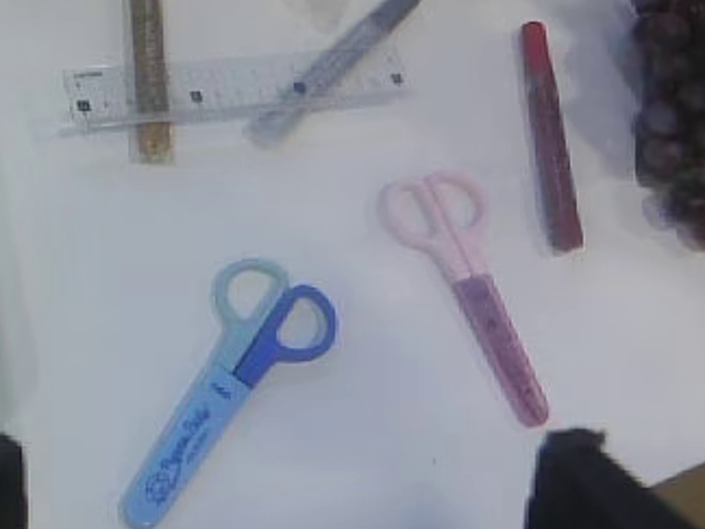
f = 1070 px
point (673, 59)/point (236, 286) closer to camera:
point (236, 286)
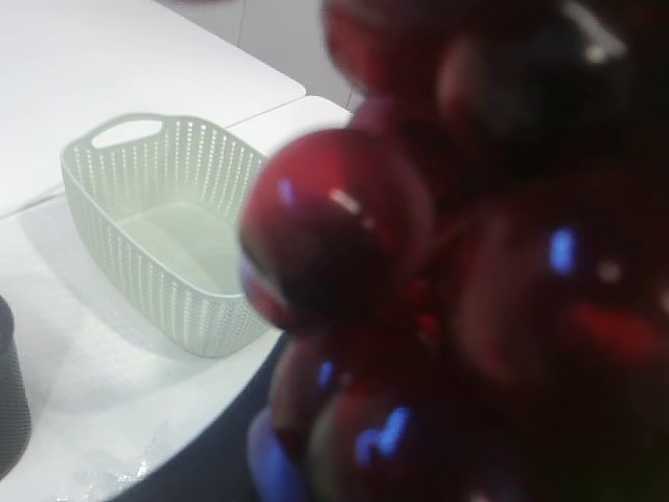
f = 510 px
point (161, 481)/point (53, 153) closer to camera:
point (161, 481)
